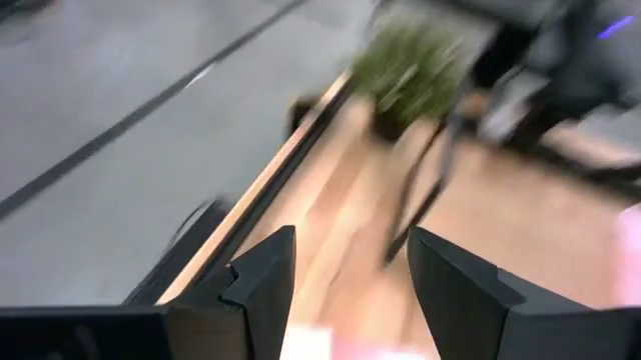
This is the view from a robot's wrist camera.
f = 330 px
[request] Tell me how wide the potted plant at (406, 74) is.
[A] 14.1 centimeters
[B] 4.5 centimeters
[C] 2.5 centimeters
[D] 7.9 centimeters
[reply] [A] 14.1 centimeters
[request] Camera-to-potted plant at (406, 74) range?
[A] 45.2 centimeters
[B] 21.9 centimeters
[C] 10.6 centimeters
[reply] [A] 45.2 centimeters
